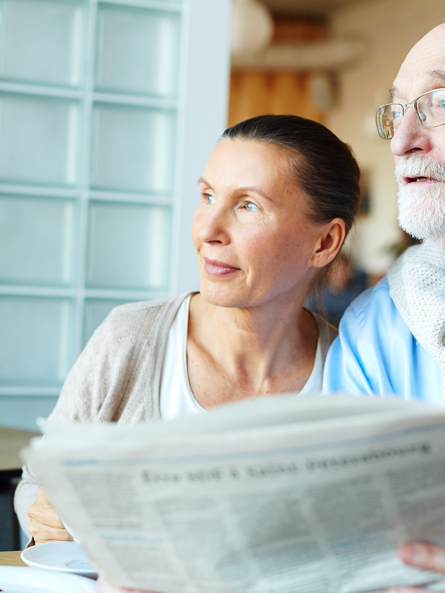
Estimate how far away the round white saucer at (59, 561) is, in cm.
98.5
